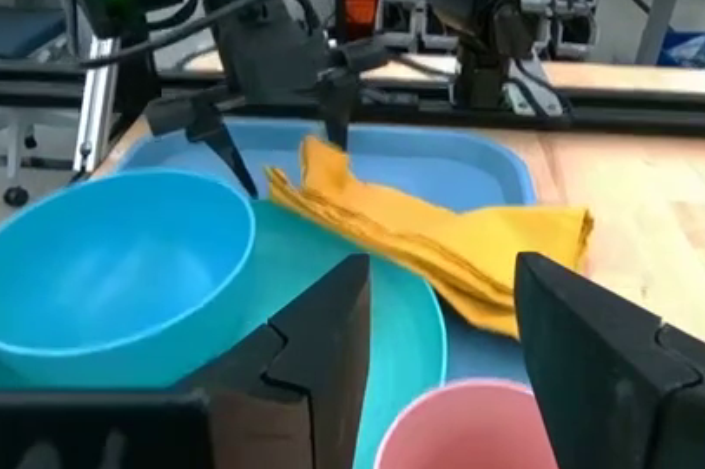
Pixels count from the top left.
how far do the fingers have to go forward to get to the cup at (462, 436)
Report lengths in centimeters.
7.3
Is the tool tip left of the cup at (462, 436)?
yes
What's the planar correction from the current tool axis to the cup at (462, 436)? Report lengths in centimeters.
right 1.9, down 11.6
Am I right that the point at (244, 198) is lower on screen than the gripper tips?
no
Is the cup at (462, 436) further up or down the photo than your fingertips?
down
